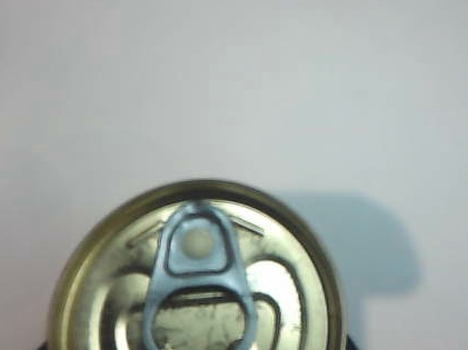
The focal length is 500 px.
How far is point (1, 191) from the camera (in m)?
0.157
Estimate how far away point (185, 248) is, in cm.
10.1
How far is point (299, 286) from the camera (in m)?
0.096
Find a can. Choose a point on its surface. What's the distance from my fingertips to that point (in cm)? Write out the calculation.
Where the fingertips would meet: pixel (203, 347), depth ≈ 9.6 cm
Can: pixel (196, 302), depth ≈ 9.7 cm
Ahead = object depth - fingertip depth = 9.7 - 9.6 = 0.1 cm
Right of the fingertips ≈ -0.2 cm
Down from the fingertips ≈ -0.8 cm
Straight-line distance = √(ahead² + right² + down²) = √(0.1² + (-0.2)² + (-0.8)²) = 0.8 cm
